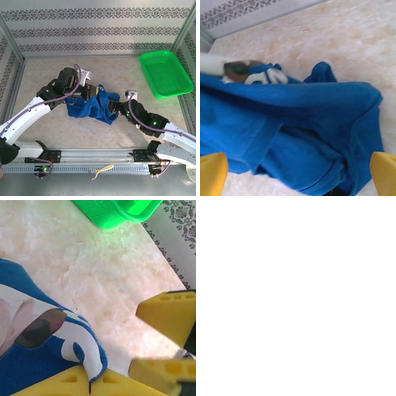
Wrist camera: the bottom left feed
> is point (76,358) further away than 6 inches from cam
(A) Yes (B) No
(B)
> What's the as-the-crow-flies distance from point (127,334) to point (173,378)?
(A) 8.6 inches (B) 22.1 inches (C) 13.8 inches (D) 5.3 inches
(C)
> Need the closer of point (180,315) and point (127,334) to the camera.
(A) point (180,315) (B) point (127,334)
(A)
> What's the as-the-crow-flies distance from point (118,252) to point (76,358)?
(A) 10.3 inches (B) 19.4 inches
(B)
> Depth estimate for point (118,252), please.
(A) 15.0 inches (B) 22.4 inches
(B)
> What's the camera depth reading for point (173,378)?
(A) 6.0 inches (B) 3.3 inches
(A)
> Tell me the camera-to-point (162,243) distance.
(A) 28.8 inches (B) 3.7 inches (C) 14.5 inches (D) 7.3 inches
(A)
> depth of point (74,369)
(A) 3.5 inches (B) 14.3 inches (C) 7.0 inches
(A)
